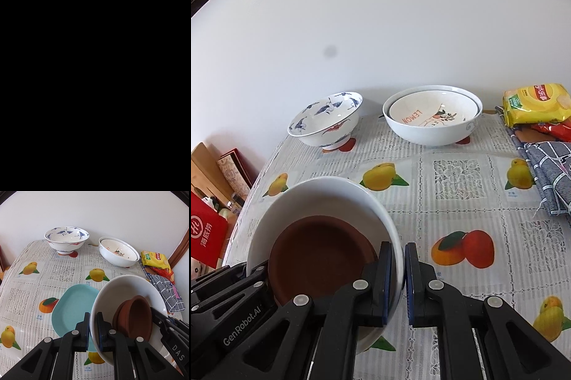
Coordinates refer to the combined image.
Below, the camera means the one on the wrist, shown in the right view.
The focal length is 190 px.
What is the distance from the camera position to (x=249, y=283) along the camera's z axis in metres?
0.08

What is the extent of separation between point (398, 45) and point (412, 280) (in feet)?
1.51

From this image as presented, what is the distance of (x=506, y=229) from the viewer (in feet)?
0.71

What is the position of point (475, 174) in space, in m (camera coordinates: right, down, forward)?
(0.155, -0.027, 0.287)

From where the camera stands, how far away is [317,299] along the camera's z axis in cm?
7.1

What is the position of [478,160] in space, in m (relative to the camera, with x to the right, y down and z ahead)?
(0.167, -0.052, 0.297)

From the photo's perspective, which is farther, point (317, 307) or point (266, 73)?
point (266, 73)

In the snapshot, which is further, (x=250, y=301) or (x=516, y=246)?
(x=516, y=246)

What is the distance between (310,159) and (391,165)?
8.05 inches

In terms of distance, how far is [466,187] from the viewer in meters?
0.28

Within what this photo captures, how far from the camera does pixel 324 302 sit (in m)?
0.07

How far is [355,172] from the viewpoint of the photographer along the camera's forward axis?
0.35 metres

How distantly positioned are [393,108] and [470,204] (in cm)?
25.5

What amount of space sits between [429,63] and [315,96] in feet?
1.02

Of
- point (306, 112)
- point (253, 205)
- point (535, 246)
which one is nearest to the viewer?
point (535, 246)

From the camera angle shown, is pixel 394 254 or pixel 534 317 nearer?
pixel 394 254

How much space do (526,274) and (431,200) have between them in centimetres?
17.7

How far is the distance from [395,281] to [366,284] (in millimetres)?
19

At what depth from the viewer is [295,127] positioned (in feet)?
1.33

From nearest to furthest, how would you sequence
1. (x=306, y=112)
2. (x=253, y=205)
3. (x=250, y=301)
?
(x=250, y=301) → (x=253, y=205) → (x=306, y=112)

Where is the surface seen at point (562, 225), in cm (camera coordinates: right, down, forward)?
(27.1, 5.0, 18.6)

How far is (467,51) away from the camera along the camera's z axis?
0.33 m

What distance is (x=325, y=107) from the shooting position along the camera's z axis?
0.45 metres
